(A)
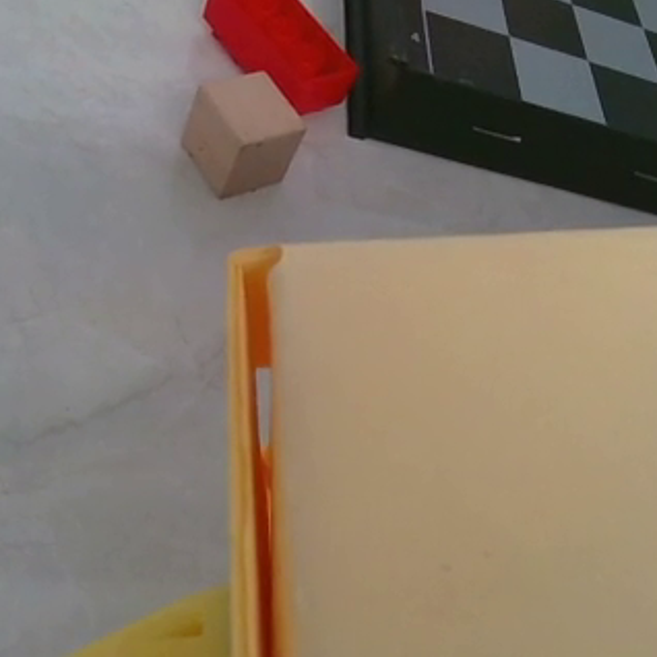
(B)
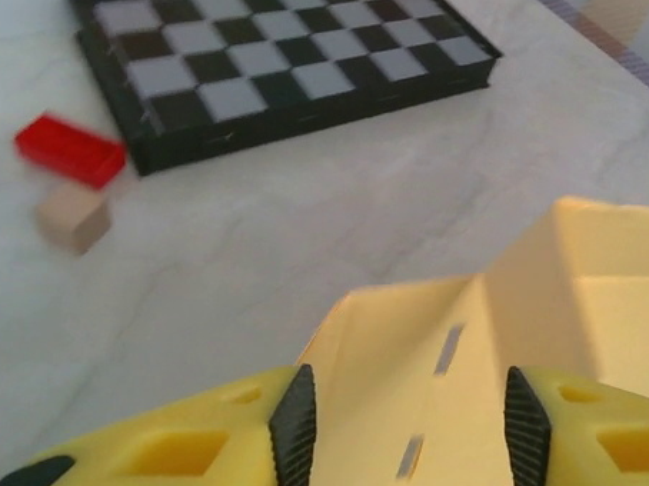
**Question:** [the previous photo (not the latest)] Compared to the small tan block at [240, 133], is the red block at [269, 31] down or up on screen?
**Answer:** up

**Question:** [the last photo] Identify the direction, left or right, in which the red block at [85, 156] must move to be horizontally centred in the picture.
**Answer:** right

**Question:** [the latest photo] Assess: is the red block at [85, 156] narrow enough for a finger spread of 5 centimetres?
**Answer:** yes

